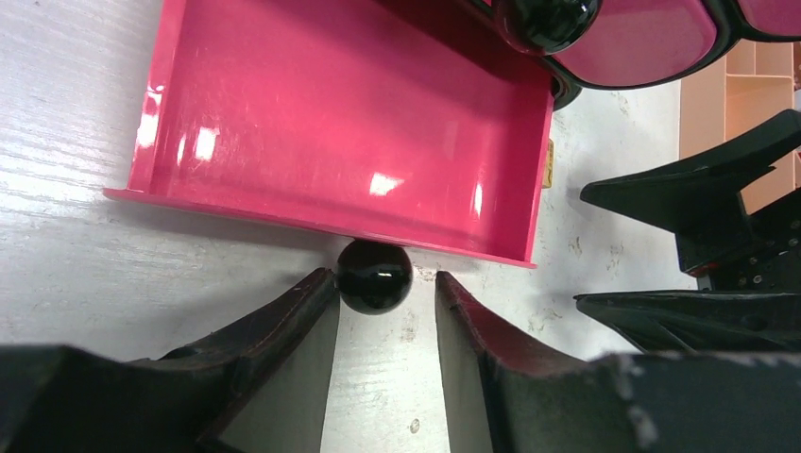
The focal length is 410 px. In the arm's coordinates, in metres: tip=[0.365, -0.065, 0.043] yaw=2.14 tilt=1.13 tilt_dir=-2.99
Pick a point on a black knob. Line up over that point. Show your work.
Black knob: at (374, 264)
Where the gripper would land: (384, 277)
Error right in the image ≈ -0.004 m
Error up in the image ≈ 0.005 m
Image right, in the arm's axes = (cos(yaw), sin(yaw)) = (cos(2.14), sin(2.14)) = (-0.539, 0.842)
Image up, in the arm's axes = (-sin(yaw), cos(yaw)) = (-0.842, -0.539)
Move = error right · image right + error up · image up = -0.004 · (-0.539, 0.842) + 0.005 · (-0.842, -0.539) = (-0.002, -0.006) m
New position = tip + move = (0.365, -0.065) + (-0.002, -0.006) = (0.363, -0.071) m
Distance to move = √((-0.002)² + (-0.006)²) = 0.006 m
Already lined up (within 0.02 m)? 0.006 < 0.02, so yes
